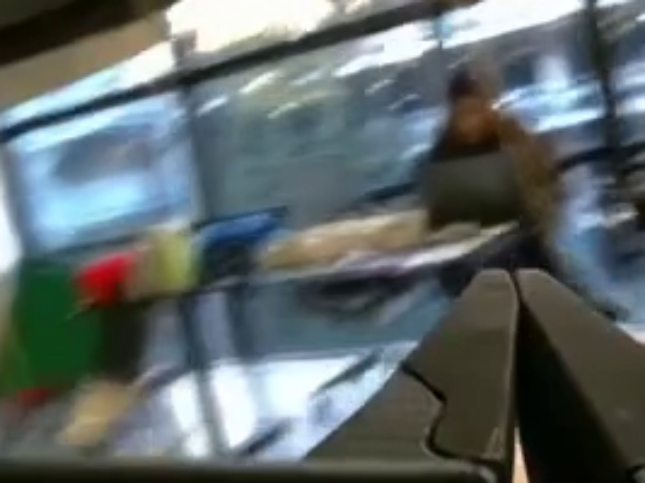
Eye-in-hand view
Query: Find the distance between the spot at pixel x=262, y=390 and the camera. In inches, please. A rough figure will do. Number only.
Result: 150
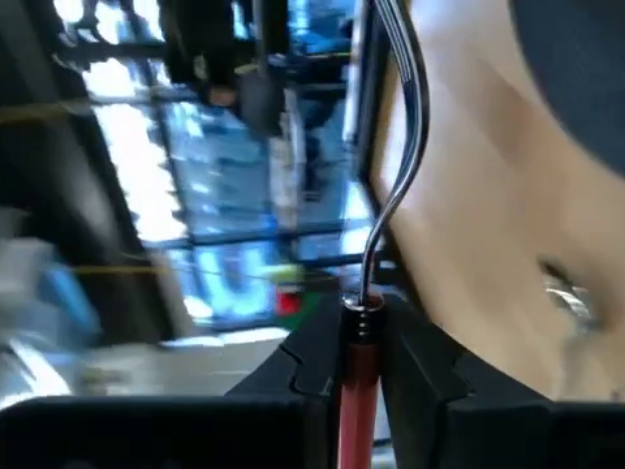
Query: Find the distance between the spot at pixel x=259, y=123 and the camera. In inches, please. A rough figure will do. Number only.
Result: 93
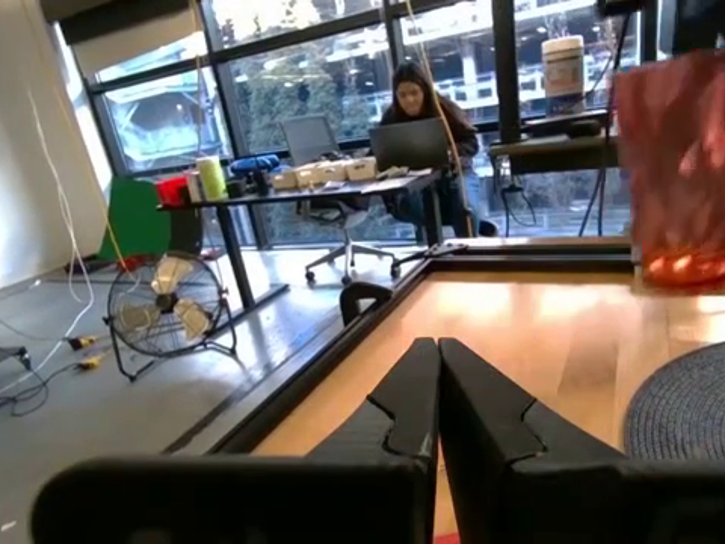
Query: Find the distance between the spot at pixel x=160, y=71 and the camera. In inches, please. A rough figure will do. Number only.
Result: 168
